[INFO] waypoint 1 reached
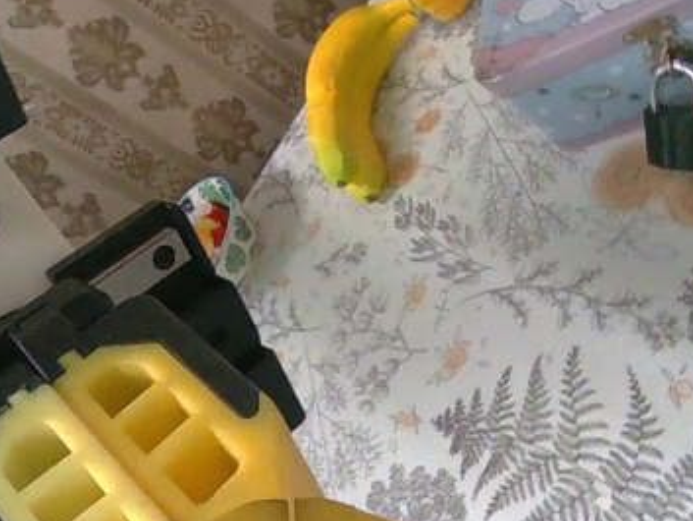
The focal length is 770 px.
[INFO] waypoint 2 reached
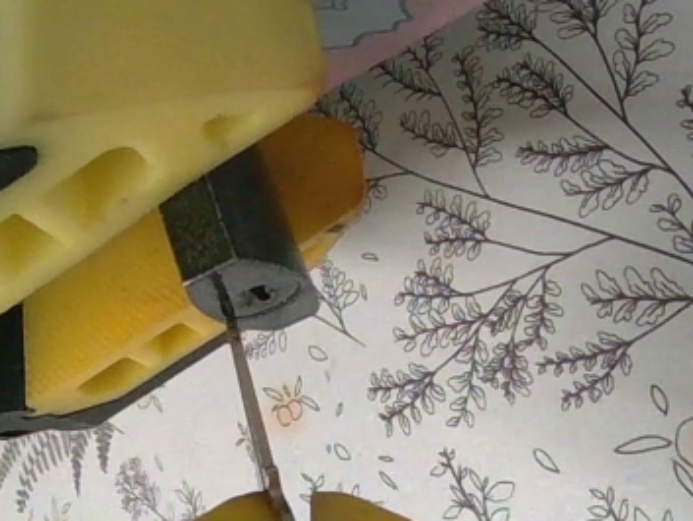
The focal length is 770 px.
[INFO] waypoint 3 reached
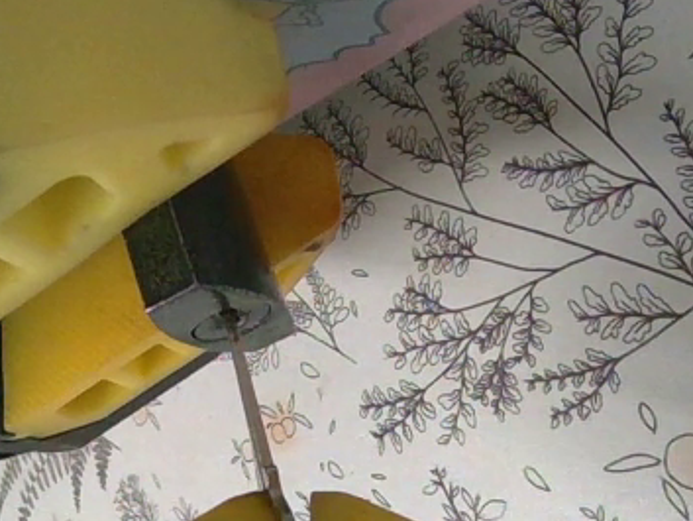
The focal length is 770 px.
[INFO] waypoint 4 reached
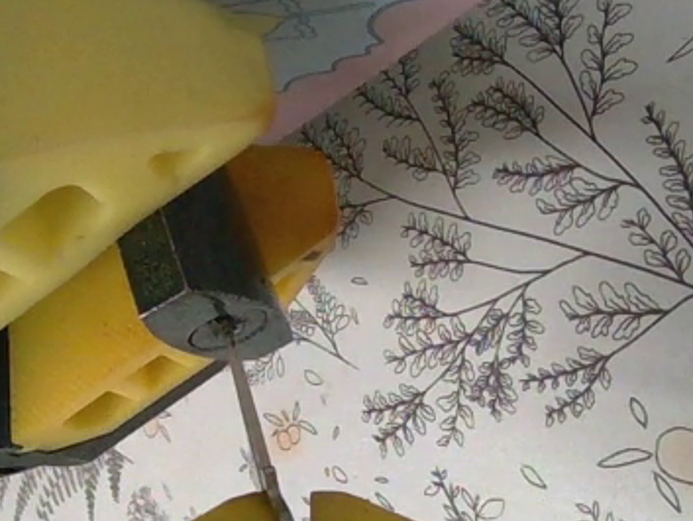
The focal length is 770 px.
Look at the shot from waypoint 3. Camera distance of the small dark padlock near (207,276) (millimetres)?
about 91 millimetres
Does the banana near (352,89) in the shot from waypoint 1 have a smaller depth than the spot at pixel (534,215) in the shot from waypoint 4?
no
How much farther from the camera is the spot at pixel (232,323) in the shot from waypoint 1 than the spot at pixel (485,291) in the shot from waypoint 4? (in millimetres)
31 millimetres
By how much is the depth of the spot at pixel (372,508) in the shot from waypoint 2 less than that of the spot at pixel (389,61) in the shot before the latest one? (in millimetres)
87 millimetres
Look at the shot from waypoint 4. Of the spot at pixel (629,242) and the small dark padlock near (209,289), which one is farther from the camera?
the spot at pixel (629,242)
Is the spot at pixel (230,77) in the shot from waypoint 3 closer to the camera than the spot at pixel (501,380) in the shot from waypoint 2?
yes
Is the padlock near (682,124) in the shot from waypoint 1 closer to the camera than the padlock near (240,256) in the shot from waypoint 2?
no
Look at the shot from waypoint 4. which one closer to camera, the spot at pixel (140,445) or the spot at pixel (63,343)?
the spot at pixel (63,343)
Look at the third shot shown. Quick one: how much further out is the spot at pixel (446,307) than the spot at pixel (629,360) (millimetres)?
about 26 millimetres
